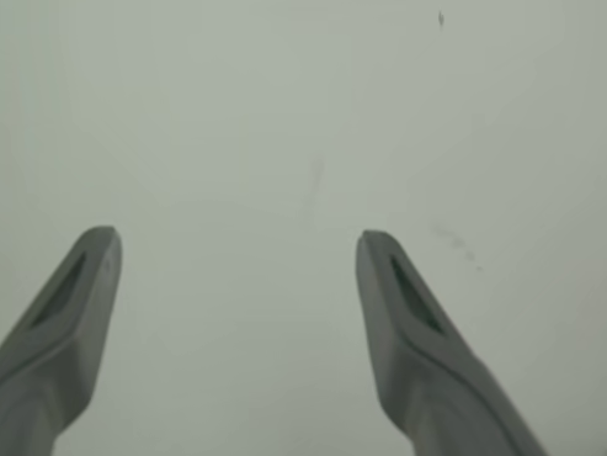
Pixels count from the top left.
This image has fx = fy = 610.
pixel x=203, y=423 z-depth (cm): 52.8
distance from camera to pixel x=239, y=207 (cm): 46.2
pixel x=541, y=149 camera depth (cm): 43.1
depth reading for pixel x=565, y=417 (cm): 49.6
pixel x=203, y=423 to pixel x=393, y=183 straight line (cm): 27.0
